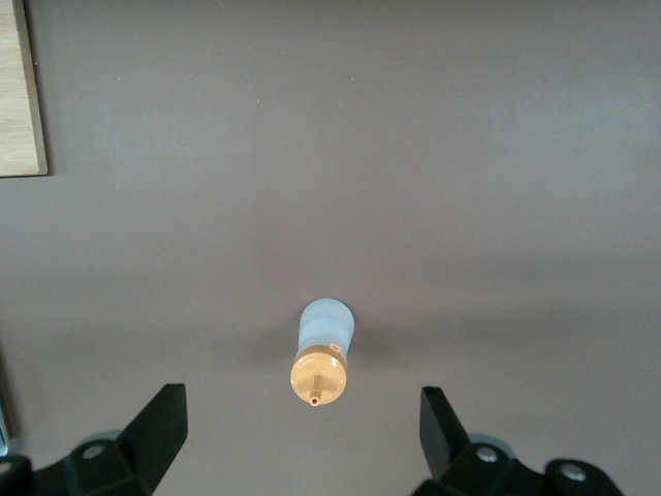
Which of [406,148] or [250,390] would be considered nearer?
[406,148]

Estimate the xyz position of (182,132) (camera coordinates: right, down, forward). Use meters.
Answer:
(-0.188, -0.146, 0.497)

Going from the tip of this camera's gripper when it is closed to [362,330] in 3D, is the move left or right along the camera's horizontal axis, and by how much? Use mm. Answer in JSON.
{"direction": "right", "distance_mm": 49}

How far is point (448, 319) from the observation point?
0.522 meters

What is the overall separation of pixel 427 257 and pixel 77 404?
0.528 metres

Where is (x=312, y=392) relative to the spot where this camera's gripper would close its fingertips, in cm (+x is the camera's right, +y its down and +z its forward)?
(-0.7, 6.4, 18.5)

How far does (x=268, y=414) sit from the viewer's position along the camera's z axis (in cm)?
55.3

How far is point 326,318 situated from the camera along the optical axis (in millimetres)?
465

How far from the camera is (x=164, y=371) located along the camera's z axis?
0.548 m

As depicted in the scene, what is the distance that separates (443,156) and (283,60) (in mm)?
226

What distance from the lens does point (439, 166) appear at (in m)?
0.492

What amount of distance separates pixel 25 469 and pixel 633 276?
2.012ft

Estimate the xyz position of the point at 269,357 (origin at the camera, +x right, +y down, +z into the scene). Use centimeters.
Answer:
(-8.6, 14.5, 53.9)

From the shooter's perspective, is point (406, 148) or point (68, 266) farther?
point (68, 266)

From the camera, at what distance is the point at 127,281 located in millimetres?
530

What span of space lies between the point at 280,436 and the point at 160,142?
42.6cm

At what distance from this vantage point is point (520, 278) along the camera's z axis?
510 mm

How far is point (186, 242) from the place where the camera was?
0.519 m

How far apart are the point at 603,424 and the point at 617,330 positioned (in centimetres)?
13.3

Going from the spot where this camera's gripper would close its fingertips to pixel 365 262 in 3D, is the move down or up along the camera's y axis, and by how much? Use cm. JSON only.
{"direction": "up", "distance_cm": 4.3}

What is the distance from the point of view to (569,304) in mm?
513

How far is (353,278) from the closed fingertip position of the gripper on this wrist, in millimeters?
357

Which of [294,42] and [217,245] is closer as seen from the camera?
[294,42]

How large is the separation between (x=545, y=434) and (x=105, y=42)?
764 mm

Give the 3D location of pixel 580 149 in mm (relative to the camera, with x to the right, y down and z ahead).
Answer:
(302, -123, 483)
